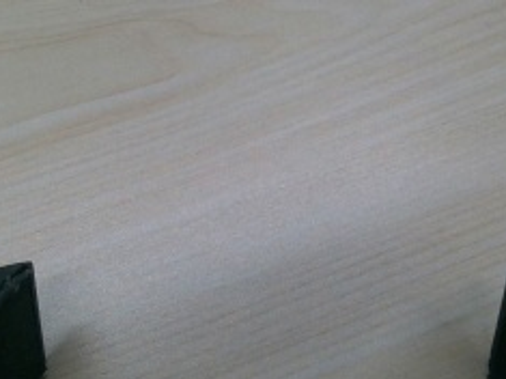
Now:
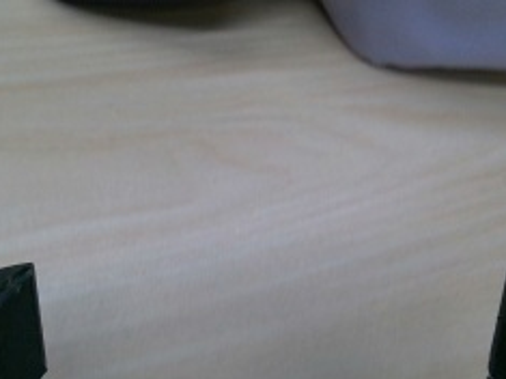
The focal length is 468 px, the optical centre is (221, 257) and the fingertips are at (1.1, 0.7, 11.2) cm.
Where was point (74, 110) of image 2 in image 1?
[43, 10]
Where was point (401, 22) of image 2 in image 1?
out of view
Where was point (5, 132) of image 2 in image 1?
out of view
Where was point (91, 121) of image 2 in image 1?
[61, 17]
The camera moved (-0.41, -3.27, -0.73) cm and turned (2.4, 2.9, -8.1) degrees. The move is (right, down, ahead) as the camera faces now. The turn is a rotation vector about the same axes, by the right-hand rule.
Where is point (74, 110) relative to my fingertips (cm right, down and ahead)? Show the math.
Same point in image 1: (43, 10)
Lens distortion: small
Corrected for the turn = (43, 10) rotated by (-2.4, -2.9, 8.1) degrees = (55, 6)
Disparity in y = 6 - 110 = -104 px
Pixels from centre = 6 - 257 = -251 px
Depth = (focal length × move down - pixels from centre × move ahead) / disparity = (468 × (-3.27) - (-251) × (-0.73)) / (-104) = (-1530.36 - 183.23) / (-104) = -1713.59 / (-104) = 16.5 cm
Right of the camera = (x - centre x) × depth / focal length = (74 - 221) × 16.5 / 468 = -5.2 cm
Down from the camera = (y - centre y) × depth / focal length = (110 - 257) × 16.5 / 468 = -5.2 cm
From the fingertips = (right, down, depth) - fingertips = (-5.2, -5.2, 16.5) - (1.1, 0.7, 11.2) = (-6.3, -5.9, 5.3) cm
Between the fingers? no
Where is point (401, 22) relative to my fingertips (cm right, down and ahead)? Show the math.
Same point in image 1: out of view, so can't triangulate
Depth ≈ 18.0 cm
Right of the camera = (x - centre x) × depth / focal length = (401 - 221) × 18.0 / 468 = 6.9 cm
Down from the camera = (y - centre y) × depth / focal length = (22 - 257) × 18.0 / 468 = -9.0 cm
From the fingertips = (right, down, depth) - fingertips = (6.9, -9.0, 18.0) - (1.1, 0.7, 11.2) = (5.8, -9.7, 6.8) cm
Between the fingers? no
